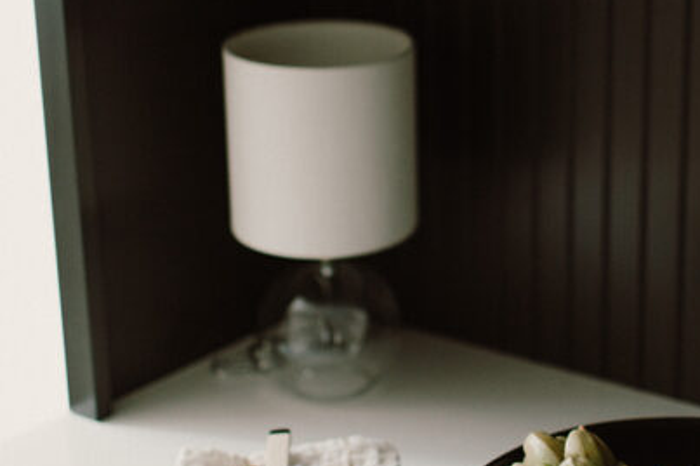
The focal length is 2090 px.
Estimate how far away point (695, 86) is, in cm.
165.4
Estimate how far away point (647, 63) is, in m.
1.68
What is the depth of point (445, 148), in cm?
183.8
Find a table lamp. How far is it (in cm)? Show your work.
Position in the image: (322, 193)
Opposite edges: (322, 23), (322, 399)
Span in pixels = 399 - 23 = 376 px
Real span ≈ 29.9 cm
Distance = focal length × real span / span in pixels = 2090 × 29.9 / 376 = 166.2 cm
